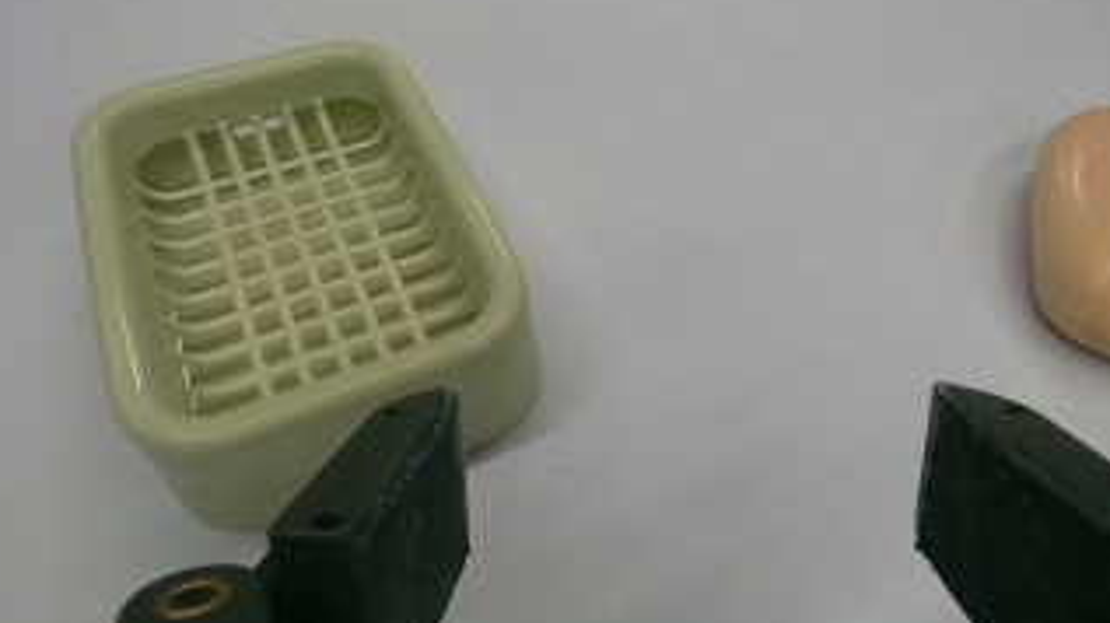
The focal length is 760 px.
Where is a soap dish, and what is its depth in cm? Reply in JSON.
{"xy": [295, 274], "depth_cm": 17.8}
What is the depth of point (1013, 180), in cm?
23.5
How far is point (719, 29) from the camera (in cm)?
27.7
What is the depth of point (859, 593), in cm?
15.8
